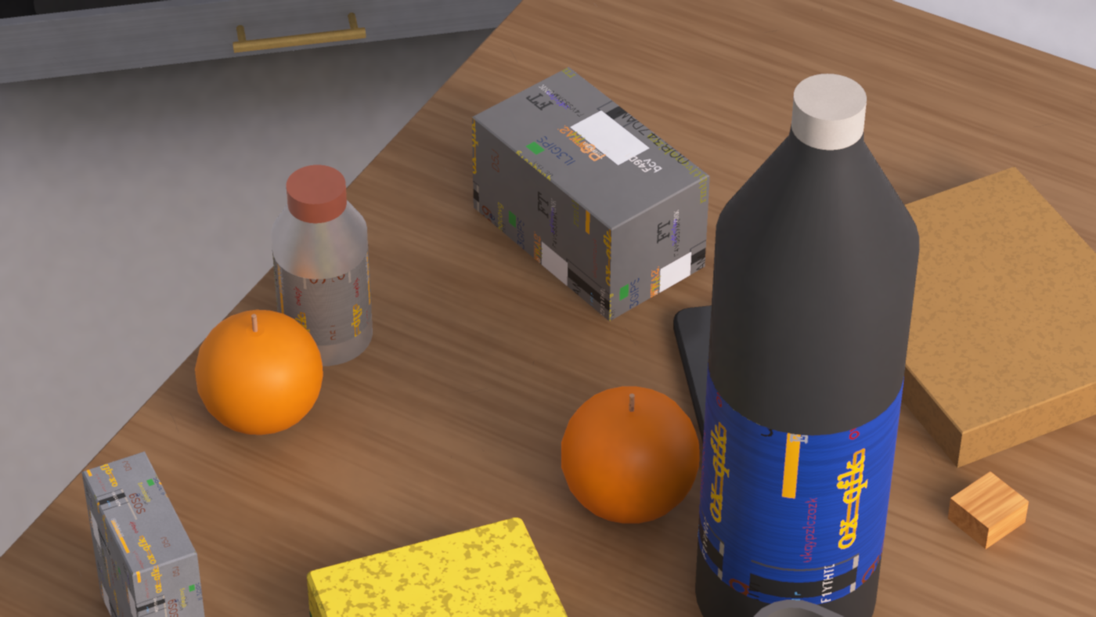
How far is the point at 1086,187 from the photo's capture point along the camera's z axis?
1.640 metres

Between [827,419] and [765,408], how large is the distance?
2.7cm

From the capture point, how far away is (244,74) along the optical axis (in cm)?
315.1

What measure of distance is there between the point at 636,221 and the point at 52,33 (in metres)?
1.543

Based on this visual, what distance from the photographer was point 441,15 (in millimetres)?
3026

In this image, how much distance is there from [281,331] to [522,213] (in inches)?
6.87

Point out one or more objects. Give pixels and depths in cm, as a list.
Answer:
- bottle (805, 369): 125.9 cm
- box (140, 543): 132.9 cm

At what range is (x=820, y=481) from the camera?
130.8cm

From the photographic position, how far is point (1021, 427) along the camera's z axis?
148.8 cm

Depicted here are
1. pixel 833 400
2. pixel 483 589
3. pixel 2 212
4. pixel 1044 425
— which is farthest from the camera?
pixel 2 212

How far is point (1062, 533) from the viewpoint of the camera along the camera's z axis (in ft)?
4.769

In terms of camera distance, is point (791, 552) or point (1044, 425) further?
point (1044, 425)

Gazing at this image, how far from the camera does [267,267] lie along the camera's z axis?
2.933 m

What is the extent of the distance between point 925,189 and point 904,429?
0.187m

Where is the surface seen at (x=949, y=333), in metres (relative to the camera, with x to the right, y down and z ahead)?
(0.208, 0.013, 1.518)

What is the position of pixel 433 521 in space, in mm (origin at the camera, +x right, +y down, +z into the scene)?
(-57, 106, 1458)

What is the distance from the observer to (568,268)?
5.148ft

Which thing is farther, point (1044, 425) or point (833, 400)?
point (1044, 425)
